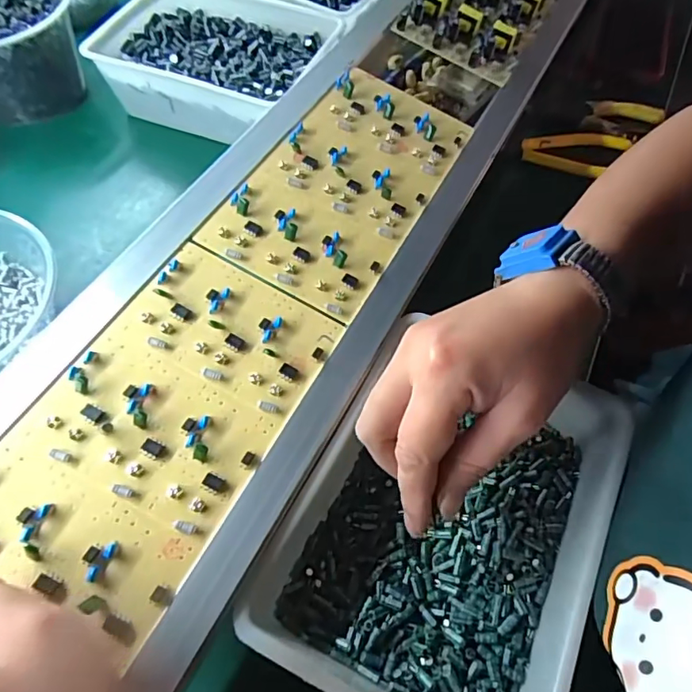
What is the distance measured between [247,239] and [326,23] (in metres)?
0.310

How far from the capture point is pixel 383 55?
1.658ft

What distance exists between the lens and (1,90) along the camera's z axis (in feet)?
1.603

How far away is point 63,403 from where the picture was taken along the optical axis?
0.876 ft

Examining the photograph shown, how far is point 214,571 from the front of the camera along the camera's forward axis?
9.53 inches

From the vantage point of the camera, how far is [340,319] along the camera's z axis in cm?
30.5

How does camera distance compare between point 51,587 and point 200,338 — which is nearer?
point 51,587

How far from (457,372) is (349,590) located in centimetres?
14.2

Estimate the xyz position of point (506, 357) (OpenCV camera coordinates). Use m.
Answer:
(0.068, 0.005, 0.212)

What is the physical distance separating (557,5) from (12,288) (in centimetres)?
54.5

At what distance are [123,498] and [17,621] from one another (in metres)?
0.074

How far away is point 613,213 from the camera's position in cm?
30.9

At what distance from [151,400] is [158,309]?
0.172ft

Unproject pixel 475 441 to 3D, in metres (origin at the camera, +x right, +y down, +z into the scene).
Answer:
(0.060, 0.043, 0.230)

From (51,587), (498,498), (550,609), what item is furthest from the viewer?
(498,498)

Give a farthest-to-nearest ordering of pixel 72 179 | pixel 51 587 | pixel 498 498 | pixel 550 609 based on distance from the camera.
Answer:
1. pixel 72 179
2. pixel 498 498
3. pixel 550 609
4. pixel 51 587

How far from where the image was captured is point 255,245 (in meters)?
0.320

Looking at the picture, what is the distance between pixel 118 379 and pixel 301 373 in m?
0.093

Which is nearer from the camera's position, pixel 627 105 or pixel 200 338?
pixel 200 338

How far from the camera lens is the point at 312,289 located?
31.1 centimetres

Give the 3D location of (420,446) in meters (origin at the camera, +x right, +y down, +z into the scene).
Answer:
(0.033, 0.043, 0.219)

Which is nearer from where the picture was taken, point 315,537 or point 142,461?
point 142,461

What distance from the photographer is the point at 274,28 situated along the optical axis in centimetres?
51.7
